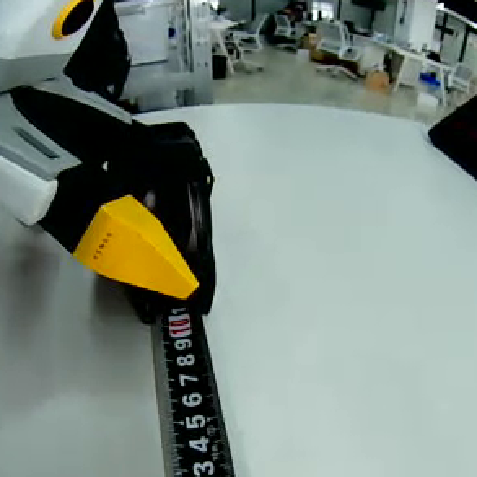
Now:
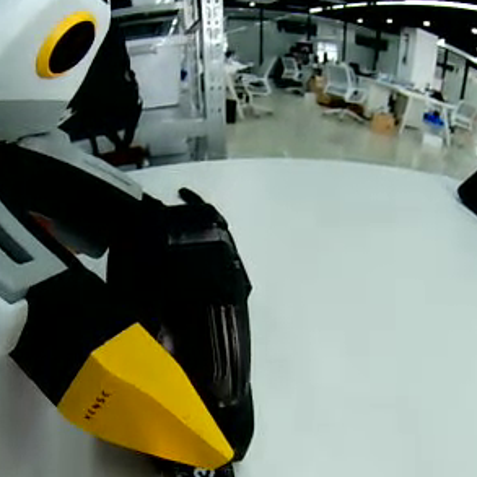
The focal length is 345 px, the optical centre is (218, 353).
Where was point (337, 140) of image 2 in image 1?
[330, 96]
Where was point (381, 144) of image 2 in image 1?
[375, 101]
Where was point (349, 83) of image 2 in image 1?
[342, 41]
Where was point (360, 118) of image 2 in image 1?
[354, 75]
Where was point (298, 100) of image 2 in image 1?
[291, 56]
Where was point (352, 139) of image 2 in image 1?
[345, 95]
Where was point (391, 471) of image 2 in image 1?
[345, 336]
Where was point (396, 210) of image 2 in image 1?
[366, 146]
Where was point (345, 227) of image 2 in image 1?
[315, 157]
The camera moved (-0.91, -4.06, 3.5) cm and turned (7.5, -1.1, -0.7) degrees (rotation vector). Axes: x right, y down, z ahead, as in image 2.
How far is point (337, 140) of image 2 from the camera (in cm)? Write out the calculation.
In image 1: (330, 96)
Lens distortion: too large to triangulate
Depth: about 266.3 cm
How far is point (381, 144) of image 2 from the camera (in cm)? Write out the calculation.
In image 1: (375, 101)
Lens distortion: too large to triangulate
Depth: about 269.9 cm
